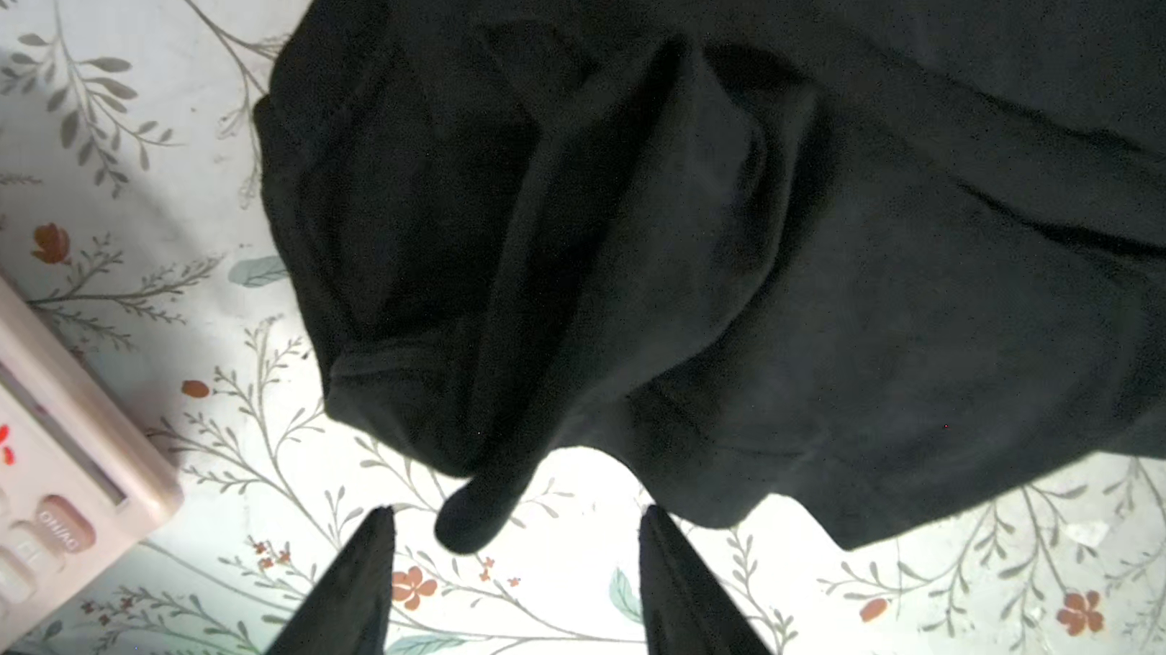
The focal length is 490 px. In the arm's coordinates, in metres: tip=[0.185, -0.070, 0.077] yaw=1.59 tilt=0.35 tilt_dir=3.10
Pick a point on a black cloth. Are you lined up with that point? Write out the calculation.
Black cloth: at (841, 176)
Where the gripper would land: (507, 499)
Gap right in the picture ≈ 0.070 m
Gap up in the picture ≈ 0.066 m
Picture right, in the arm's axes = (cos(yaw), sin(yaw)) = (cos(1.59), sin(1.59)) = (-0.019, 1.000)
Picture up, in the arm's axes = (-sin(yaw), cos(yaw)) = (-1.000, -0.019)
Move = gap right * picture right + gap up * picture up = 0.070 * (-0.019, 1.000) + 0.066 * (-1.000, -0.019) = (-0.067, 0.069) m
New position = tip + move = (0.185, -0.070) + (-0.067, 0.069) = (0.118, -0.001) m
Distance to move = sqrt((-0.067)^2 + 0.069^2) = 0.096 m
Lined up (within 0.02 m)? 0.096 >= 0.02, so no
